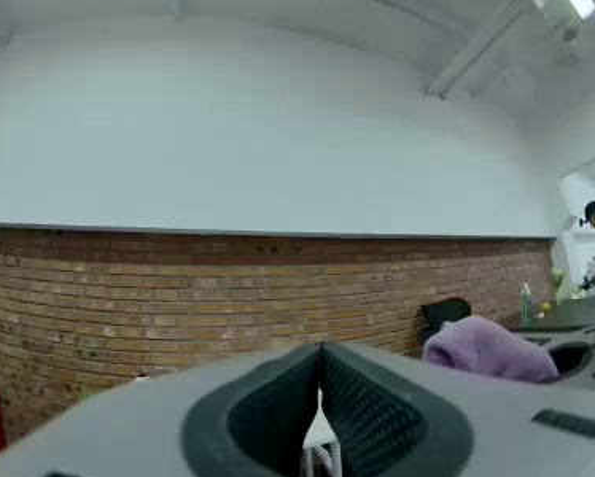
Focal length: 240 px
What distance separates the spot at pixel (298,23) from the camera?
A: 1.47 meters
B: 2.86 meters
A
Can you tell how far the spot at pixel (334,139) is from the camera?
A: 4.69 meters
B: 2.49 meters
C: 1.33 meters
C
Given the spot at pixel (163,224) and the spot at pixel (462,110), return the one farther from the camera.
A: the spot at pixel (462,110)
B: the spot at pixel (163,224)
A
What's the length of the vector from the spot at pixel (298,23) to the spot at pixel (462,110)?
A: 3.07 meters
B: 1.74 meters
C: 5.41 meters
B
